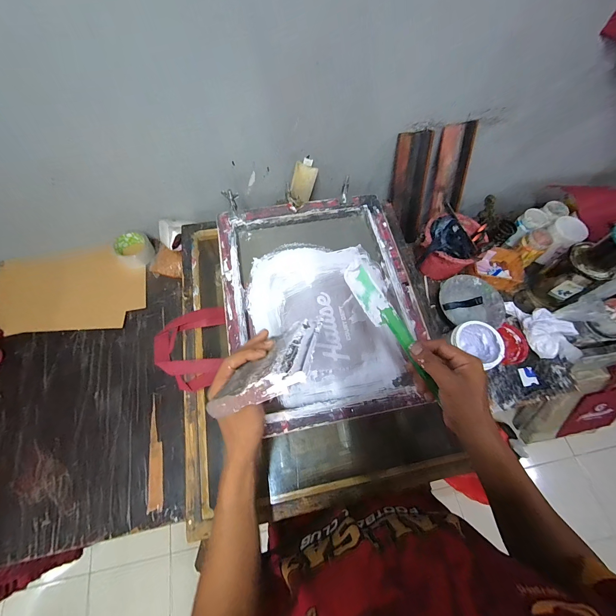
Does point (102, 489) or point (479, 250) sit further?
point (479, 250)

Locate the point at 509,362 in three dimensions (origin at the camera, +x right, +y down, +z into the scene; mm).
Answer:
(498, 135, 721)

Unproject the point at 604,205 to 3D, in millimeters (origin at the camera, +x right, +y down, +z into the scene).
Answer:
(851, -294, 837)

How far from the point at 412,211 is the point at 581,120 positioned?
1.823 ft

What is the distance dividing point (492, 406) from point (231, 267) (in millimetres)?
680

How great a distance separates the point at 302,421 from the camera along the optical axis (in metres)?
0.481

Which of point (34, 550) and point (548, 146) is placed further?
point (548, 146)

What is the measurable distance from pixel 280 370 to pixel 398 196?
63.0 centimetres

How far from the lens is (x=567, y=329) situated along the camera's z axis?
0.737 m

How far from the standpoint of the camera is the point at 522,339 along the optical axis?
2.417ft

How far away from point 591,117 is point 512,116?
1.083ft

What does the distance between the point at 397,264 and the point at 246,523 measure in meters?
0.504

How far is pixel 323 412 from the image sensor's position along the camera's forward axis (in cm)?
48.7

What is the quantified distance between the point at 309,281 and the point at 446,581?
0.486 m

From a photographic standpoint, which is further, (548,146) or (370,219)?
(548,146)

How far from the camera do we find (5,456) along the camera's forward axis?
608 millimetres

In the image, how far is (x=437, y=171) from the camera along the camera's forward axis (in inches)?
29.87

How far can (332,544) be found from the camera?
0.996 feet

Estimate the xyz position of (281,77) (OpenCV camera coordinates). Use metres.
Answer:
(-0.063, -0.542, 0.684)

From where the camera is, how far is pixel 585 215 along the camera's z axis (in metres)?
0.883

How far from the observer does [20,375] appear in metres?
0.680

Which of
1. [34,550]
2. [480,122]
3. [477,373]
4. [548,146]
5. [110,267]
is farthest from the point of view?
[548,146]

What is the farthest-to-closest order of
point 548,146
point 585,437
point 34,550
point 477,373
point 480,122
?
1. point 585,437
2. point 548,146
3. point 480,122
4. point 34,550
5. point 477,373
